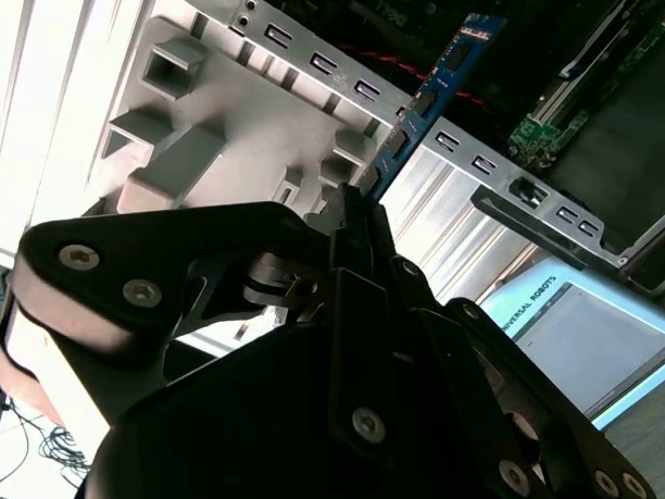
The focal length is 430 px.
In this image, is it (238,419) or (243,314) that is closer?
(238,419)

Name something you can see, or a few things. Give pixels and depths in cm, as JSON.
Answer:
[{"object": "ram", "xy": [440, 91], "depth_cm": 14.6}]

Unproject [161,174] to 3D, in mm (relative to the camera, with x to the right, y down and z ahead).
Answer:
(-103, -45, 257)

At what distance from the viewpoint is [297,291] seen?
0.12 metres

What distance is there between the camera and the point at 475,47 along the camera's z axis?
136 millimetres

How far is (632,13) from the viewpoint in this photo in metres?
0.31

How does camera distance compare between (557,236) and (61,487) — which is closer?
(557,236)

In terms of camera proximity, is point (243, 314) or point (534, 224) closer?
point (243, 314)

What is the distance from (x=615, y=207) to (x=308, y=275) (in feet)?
0.87

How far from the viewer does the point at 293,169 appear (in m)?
0.38

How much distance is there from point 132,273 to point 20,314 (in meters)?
0.02

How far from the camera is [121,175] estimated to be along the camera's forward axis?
15.11 inches

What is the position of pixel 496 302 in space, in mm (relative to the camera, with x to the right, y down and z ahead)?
(157, 51, 415)

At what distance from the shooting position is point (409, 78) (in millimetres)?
194

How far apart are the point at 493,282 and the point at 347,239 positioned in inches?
14.13

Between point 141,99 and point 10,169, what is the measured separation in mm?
154

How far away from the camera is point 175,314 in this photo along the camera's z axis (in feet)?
0.25

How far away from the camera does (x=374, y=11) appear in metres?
0.31
